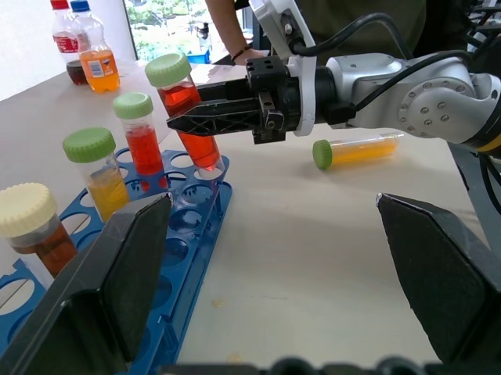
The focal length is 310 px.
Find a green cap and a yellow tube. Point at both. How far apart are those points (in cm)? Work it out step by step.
Green cap: pixel (133, 105), depth ≈ 23.1 cm
Yellow tube: pixel (355, 151), depth ≈ 39.0 cm
Offset across the image ≈ 22.2 cm
Depth offset = 39.0 - 23.1 = 15.9 cm
Straight-line distance = √(offset across the image² + depth offset²) = √(22.2² + 15.9²) = 27.3 cm
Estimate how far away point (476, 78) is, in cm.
24.0
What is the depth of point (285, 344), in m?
0.226
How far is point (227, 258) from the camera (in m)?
0.296
